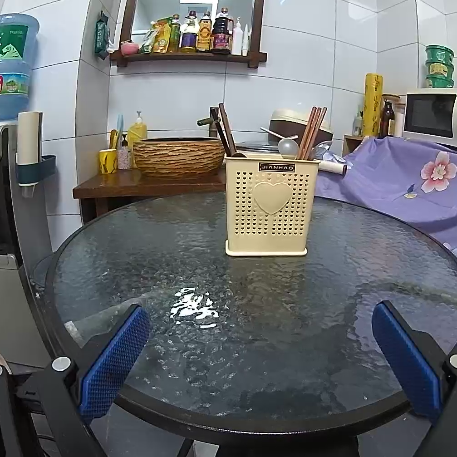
Q1. Suppose the fingers open to 70 mm. Is the cream utensil holder @ (x=272, y=208) too wide to slip between them? Return JSON.
A1. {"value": true}

Q2. How far should the spoon @ (x=288, y=146) move left/right, up/down and forward/back, in the camera's frame, to reach where the cream utensil holder @ (x=272, y=208) is? I need it in mm. Positive means right and up and forward. Return JSON.
A2. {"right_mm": -29, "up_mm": -110, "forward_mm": -41}

